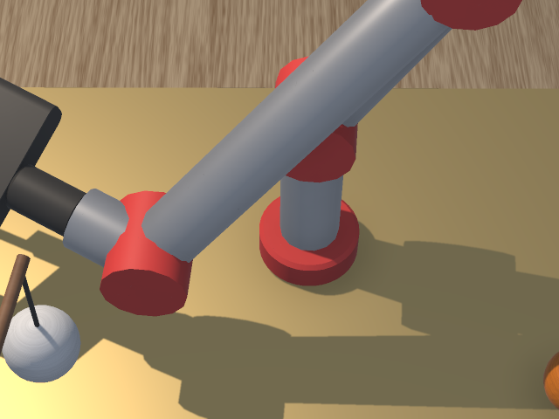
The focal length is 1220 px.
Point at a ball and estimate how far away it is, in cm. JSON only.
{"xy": [41, 344], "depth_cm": 86.5}
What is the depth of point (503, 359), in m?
1.141
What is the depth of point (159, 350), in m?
1.143
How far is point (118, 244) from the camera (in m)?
1.023
